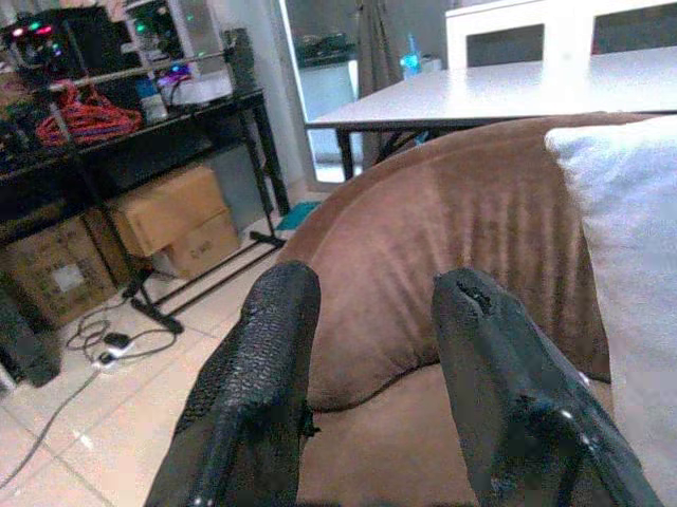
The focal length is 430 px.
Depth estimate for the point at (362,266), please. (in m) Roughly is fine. Its depth is about 0.66 metres.
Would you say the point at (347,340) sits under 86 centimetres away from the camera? Yes.
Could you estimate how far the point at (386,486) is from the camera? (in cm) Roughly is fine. 54 centimetres, roughly.
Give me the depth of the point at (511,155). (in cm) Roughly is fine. 67 centimetres from the camera.
